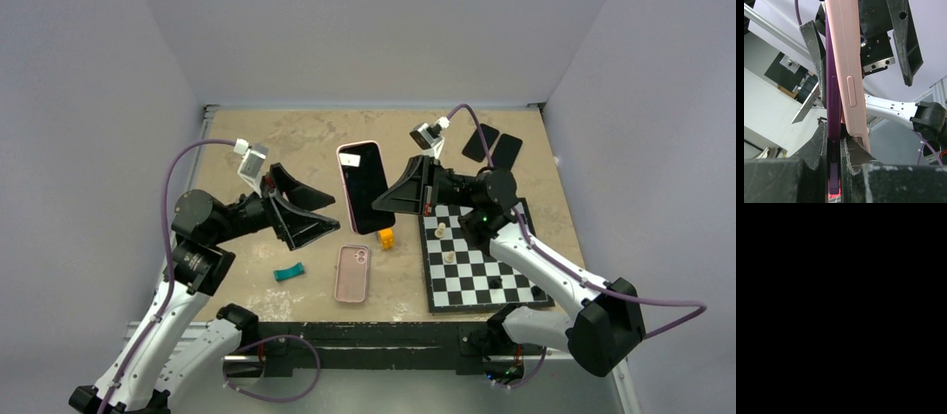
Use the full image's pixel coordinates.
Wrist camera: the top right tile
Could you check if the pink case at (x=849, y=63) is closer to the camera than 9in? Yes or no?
yes
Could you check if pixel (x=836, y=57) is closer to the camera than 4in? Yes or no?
yes
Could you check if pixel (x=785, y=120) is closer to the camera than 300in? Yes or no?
yes
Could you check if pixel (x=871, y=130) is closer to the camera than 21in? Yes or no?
no
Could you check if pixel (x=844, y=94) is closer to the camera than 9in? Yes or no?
yes
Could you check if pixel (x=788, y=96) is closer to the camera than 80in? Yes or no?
no
